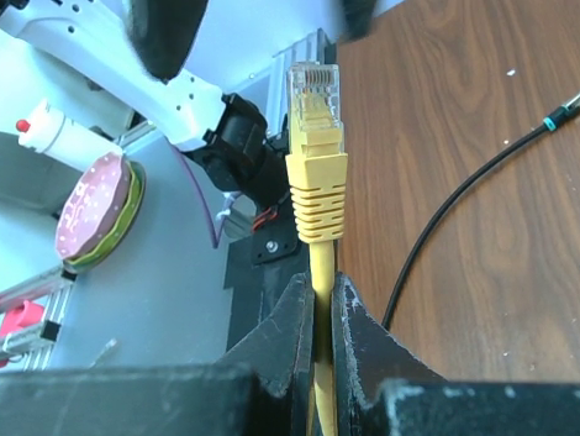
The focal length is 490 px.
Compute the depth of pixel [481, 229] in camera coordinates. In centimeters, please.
42.5 cm.

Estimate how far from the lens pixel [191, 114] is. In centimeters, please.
49.0 cm.

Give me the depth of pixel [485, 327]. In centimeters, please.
38.1 cm.

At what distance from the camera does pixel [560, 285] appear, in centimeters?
35.8 cm.

